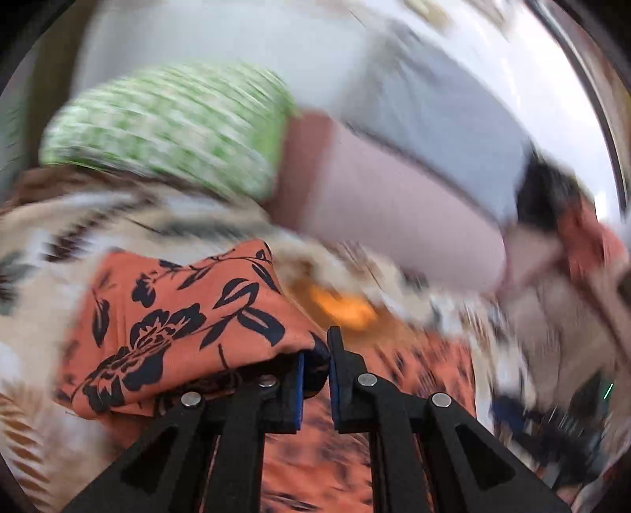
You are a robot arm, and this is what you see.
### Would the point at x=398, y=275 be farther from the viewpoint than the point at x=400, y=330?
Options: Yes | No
Yes

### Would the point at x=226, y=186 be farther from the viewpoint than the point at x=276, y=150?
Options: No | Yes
No

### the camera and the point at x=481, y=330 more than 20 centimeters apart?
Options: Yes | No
Yes

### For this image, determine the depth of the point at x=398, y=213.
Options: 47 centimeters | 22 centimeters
47 centimeters

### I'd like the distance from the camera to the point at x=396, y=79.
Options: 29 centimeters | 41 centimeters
41 centimeters

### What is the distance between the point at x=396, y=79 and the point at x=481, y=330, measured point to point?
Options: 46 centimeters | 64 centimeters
64 centimeters

